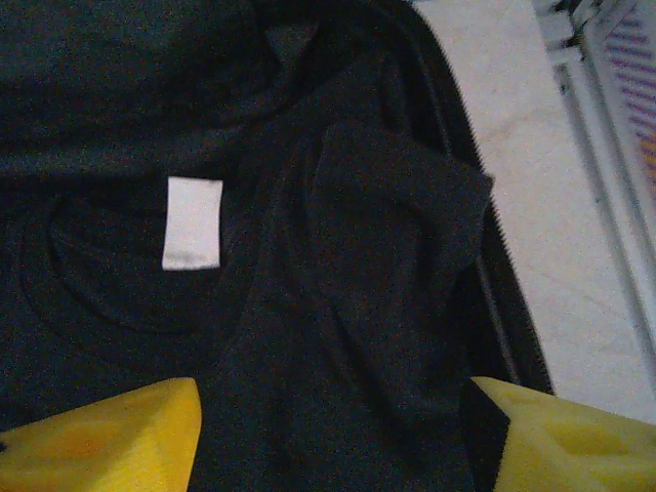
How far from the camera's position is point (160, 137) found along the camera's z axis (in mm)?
210

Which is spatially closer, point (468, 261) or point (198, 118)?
point (468, 261)

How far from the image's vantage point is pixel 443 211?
152 millimetres

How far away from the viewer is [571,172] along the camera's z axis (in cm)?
24.9

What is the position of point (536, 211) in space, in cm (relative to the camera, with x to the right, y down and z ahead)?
(13.1, -2.2, 24.7)

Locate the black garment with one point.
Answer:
[338, 255]

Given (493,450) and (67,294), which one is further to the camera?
(67,294)

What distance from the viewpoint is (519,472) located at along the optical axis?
0.217 feet

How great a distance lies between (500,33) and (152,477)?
0.312 m

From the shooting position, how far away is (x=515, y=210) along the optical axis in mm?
248

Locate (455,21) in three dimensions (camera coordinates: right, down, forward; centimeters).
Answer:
(9.1, -15.6, 27.5)

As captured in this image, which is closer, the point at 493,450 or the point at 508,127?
the point at 493,450

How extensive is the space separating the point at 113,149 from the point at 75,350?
0.106 meters

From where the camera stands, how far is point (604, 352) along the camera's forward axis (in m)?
0.229

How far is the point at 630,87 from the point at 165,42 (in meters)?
0.309

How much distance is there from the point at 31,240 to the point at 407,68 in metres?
0.207

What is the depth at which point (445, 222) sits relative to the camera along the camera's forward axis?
15.2 cm

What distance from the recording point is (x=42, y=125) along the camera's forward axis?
198 millimetres
